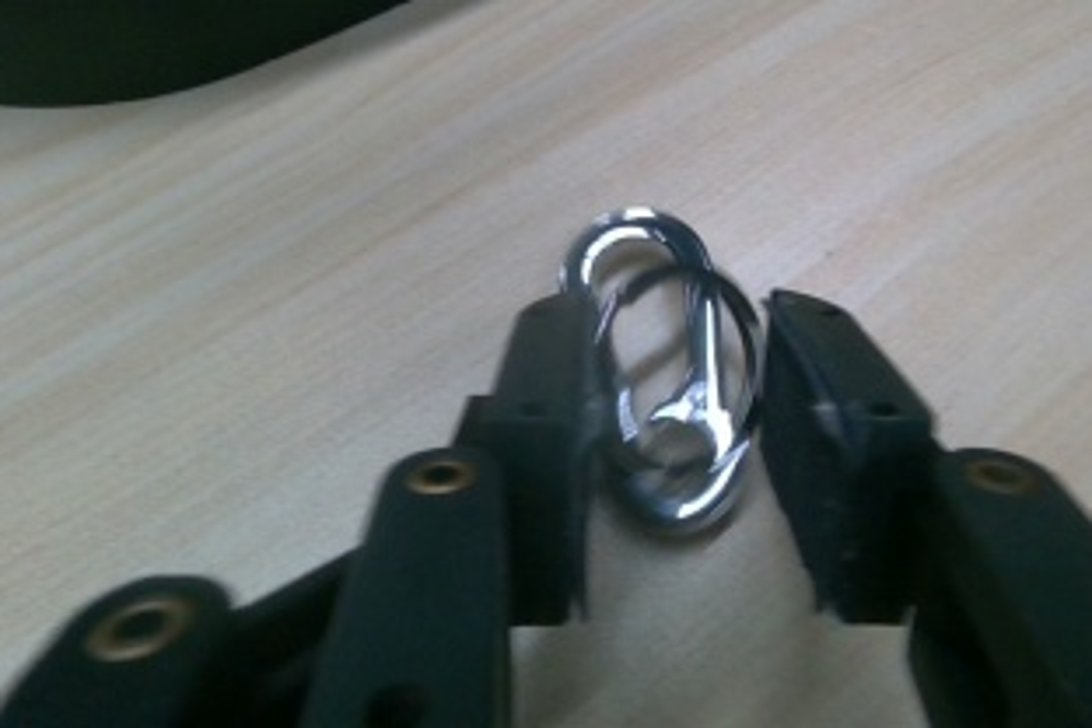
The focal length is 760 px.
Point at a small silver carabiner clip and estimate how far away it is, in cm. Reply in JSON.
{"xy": [680, 491], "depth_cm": 10.5}
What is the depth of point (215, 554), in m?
0.105
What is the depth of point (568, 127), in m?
0.138
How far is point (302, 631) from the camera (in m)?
0.063
